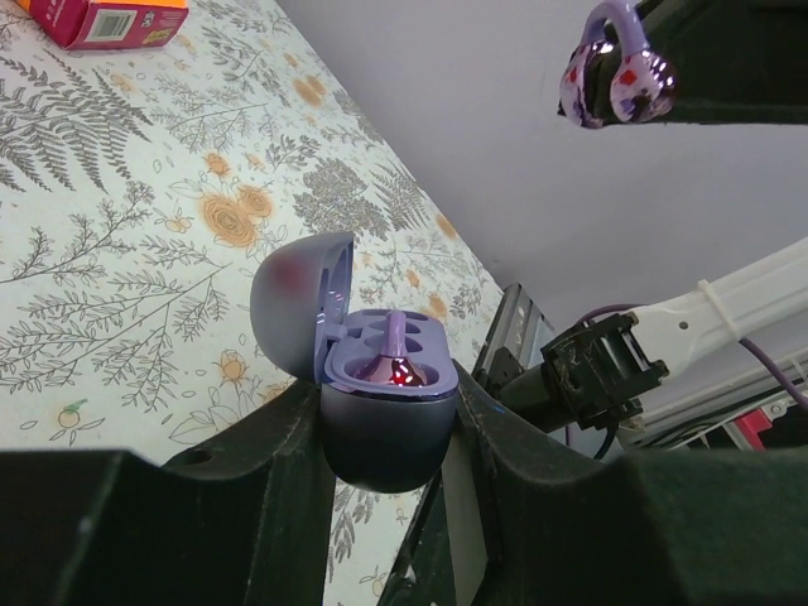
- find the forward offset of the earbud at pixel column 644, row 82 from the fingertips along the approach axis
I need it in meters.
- Something like 0.020 m.
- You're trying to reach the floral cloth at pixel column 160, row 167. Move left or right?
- From what I can see, left.
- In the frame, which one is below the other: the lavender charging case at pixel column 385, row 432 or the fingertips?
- In the frame, the lavender charging case at pixel column 385, row 432 is below the fingertips.
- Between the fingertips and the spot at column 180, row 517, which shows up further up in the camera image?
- The fingertips are further up in the camera image.
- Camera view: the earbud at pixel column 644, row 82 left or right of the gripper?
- Right, as far as I can tell.
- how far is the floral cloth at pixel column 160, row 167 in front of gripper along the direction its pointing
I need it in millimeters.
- Around 199 mm to go.
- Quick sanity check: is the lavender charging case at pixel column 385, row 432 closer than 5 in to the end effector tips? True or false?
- True
